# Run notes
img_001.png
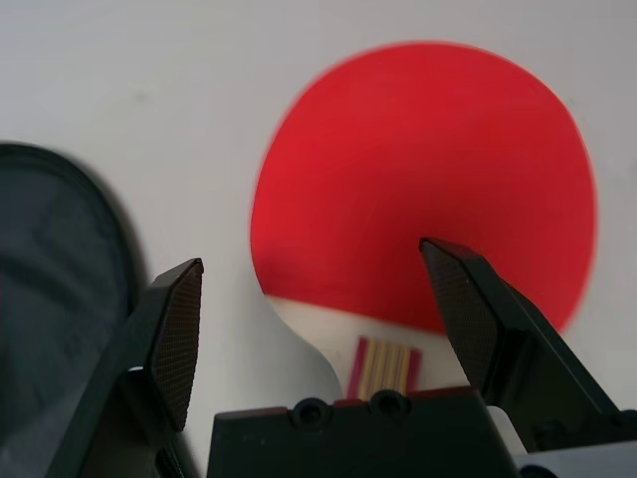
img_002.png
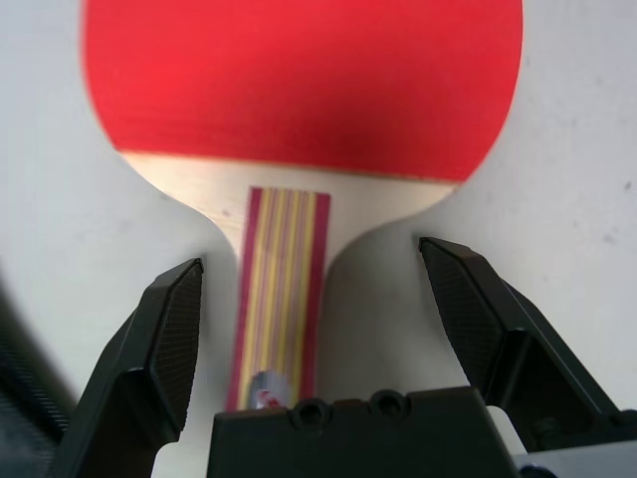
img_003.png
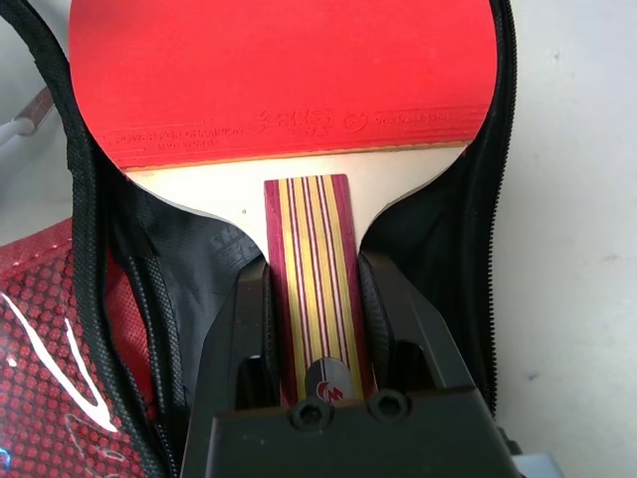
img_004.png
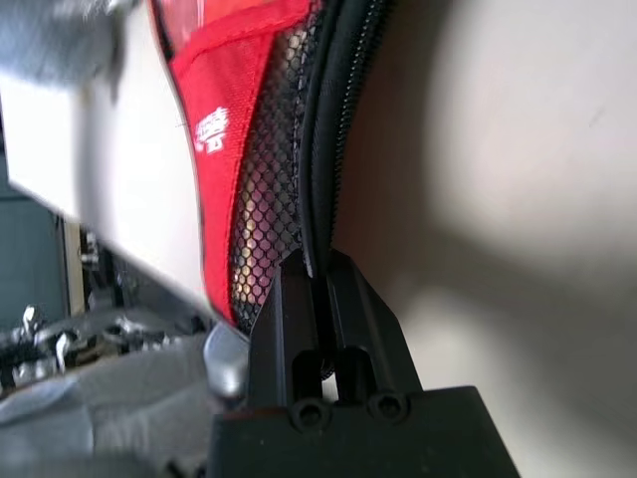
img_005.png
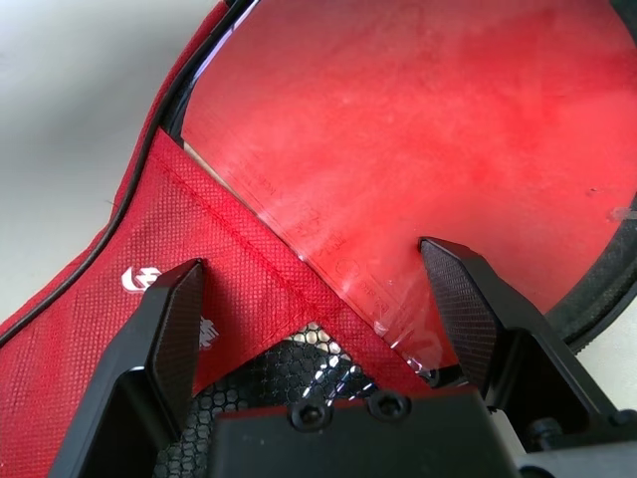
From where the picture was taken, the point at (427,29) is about 6.2 in away.
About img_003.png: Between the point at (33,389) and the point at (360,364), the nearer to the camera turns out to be the point at (360,364).
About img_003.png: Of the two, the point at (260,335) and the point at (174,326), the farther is the point at (174,326).
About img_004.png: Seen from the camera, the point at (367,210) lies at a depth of 7.1 in.
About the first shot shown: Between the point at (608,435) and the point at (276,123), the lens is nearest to the point at (608,435).
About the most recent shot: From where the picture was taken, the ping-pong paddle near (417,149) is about 6.0 in away.
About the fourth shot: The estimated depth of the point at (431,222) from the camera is 6.3 in.
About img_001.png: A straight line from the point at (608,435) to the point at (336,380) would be 5.6 in long.
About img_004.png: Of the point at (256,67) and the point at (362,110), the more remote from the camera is the point at (362,110).
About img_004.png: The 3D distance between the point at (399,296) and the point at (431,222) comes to 1.4 in.
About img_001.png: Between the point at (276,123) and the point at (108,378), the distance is 7.1 in.
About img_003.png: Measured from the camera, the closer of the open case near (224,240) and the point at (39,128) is the open case near (224,240).
